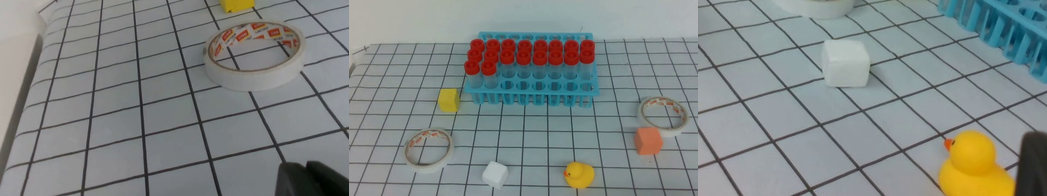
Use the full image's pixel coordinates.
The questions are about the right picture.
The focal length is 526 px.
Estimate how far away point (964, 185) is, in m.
0.322
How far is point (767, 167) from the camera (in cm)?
34.1
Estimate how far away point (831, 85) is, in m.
0.429
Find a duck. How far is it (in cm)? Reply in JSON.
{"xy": [975, 173], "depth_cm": 32.4}
